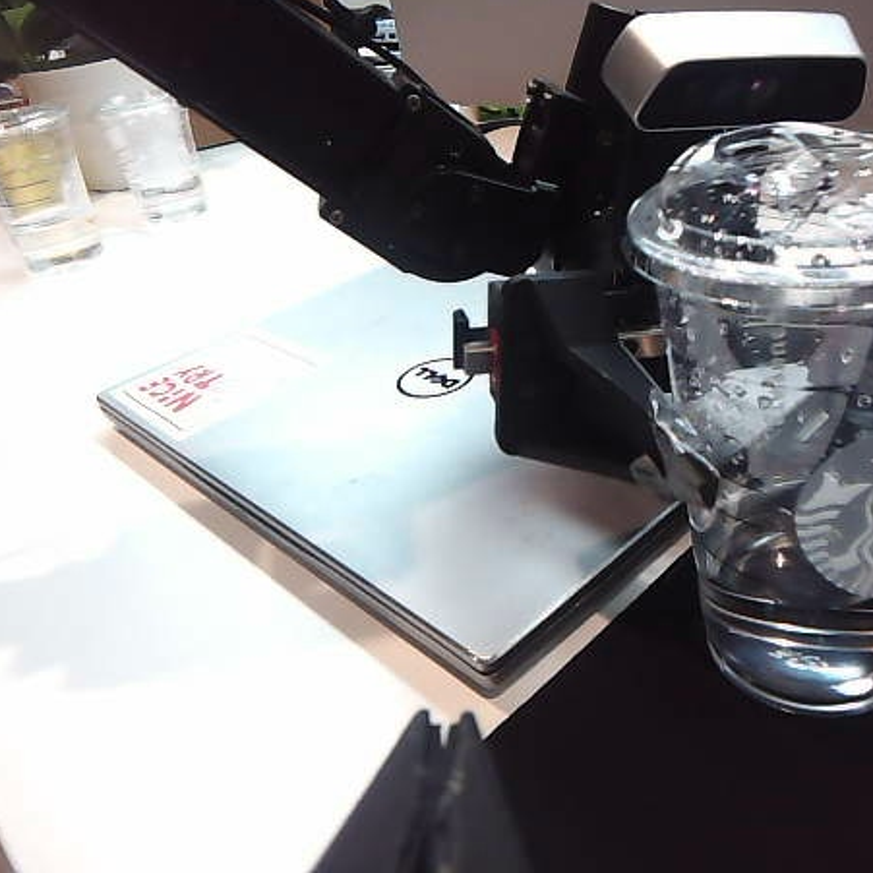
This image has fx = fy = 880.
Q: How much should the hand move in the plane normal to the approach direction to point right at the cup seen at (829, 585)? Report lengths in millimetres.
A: right by 83; down by 75
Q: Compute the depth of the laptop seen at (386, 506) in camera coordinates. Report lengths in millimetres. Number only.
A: 359
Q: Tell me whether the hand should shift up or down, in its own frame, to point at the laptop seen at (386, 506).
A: down
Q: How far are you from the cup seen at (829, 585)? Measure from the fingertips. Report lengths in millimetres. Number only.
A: 156
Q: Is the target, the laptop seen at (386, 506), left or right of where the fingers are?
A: left
